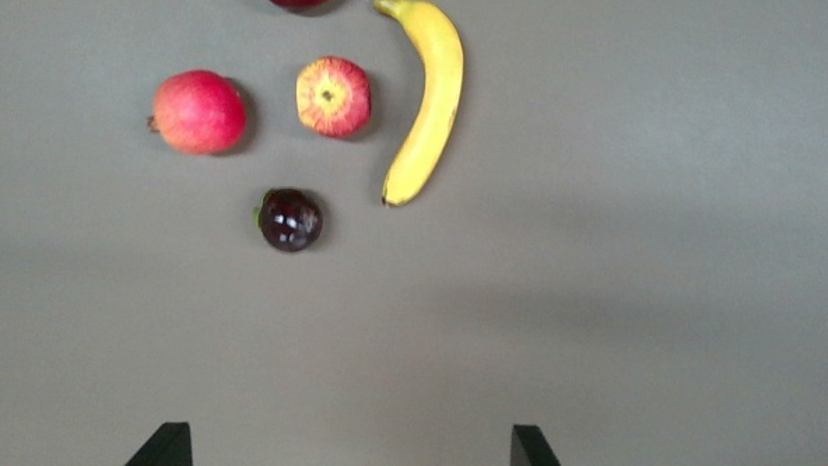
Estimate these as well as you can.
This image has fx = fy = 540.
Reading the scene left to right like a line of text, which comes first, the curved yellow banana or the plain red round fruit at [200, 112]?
the plain red round fruit

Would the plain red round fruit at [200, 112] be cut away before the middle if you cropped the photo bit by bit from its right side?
no

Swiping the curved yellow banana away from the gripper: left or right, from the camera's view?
right

